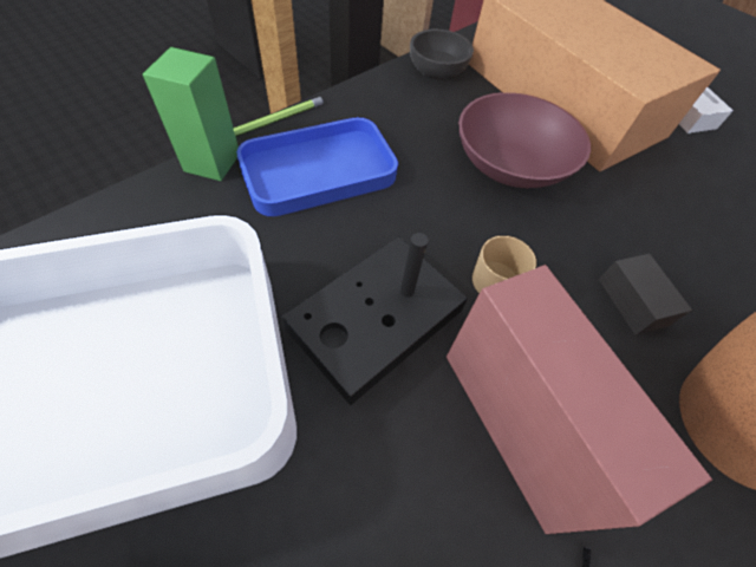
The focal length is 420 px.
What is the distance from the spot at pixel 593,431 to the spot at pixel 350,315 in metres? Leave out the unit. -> 0.184
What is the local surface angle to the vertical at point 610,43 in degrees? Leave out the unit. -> 90
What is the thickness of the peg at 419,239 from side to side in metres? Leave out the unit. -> 0.012
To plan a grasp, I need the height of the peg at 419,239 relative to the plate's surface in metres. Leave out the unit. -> 0.068
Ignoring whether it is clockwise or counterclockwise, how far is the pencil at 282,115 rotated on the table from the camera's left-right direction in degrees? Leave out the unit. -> 36
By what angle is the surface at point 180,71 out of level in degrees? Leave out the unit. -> 0
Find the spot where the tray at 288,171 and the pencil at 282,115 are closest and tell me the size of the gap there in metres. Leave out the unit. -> 0.032
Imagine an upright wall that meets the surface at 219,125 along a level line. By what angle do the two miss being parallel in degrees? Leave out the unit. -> 0
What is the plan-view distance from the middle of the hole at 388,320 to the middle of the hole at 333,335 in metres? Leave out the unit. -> 0.044
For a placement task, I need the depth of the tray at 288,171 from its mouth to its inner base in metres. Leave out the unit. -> 0.015
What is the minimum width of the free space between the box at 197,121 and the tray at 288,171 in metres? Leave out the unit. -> 0.007
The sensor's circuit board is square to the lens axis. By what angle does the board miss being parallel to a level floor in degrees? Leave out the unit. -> 33
